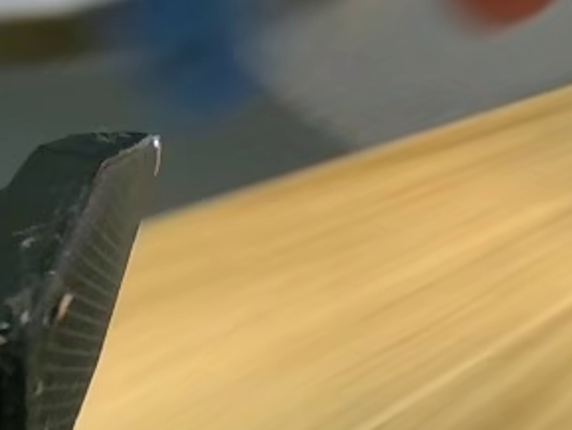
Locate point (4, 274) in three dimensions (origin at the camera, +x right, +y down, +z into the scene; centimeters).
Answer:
(-2.3, 0.5, 6.7)

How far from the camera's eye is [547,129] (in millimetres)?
396

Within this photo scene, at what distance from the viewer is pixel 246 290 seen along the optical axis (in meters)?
0.30

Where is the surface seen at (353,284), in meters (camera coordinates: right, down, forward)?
(0.027, 0.027, 0.308)

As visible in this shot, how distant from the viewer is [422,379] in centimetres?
28.2

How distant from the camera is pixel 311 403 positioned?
0.882ft

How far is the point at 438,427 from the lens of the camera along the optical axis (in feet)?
0.88

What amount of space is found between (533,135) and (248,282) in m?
0.18

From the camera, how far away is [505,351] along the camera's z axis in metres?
0.29

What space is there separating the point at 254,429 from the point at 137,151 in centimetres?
18.3

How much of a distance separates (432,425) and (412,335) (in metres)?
0.04

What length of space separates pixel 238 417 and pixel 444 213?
0.14 m

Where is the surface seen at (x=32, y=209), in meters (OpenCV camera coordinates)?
(-0.023, -0.001, 0.074)

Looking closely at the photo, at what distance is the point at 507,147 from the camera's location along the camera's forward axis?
381mm

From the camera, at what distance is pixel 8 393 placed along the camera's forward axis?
0.214 ft

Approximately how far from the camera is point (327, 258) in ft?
1.03

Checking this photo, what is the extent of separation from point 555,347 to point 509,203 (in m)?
0.08
